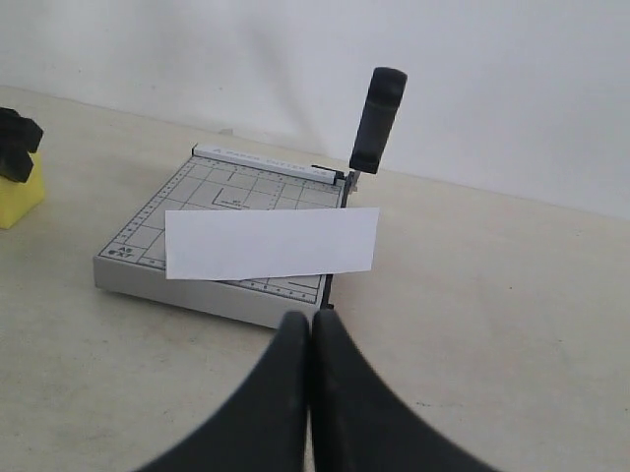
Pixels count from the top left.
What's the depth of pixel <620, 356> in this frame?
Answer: About 0.422 metres.
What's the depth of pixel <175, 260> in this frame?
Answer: About 0.380 metres.
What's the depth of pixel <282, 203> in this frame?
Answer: About 0.489 metres.
